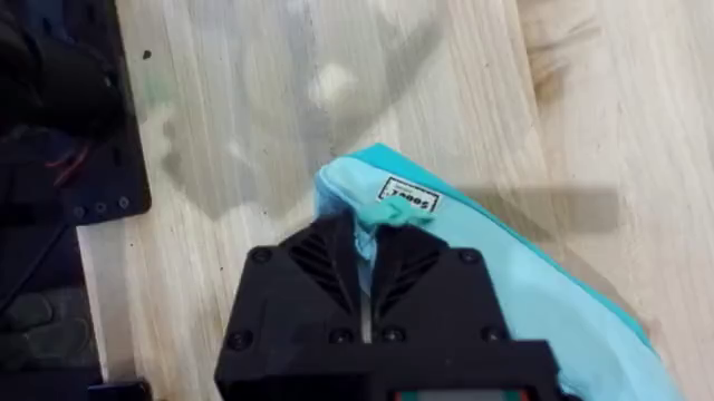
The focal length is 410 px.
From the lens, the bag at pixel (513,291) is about 200 millimeters away.
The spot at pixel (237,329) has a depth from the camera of 132 millimeters.
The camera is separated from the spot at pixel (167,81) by 311 millimeters.
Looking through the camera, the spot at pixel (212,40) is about 304 millimeters away.
